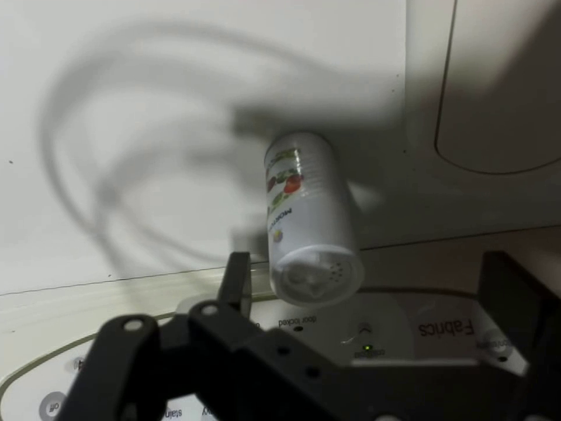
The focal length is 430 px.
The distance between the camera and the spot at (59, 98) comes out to 217 mm.
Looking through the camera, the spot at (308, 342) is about 270 mm away.
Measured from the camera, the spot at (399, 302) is 275 mm away.
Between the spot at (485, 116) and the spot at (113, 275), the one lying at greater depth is the spot at (113, 275).
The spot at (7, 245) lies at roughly 280 mm from the camera.
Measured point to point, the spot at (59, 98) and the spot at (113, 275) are 132 mm apart.
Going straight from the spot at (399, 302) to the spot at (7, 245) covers 255 mm.
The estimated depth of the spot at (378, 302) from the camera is 276 mm.
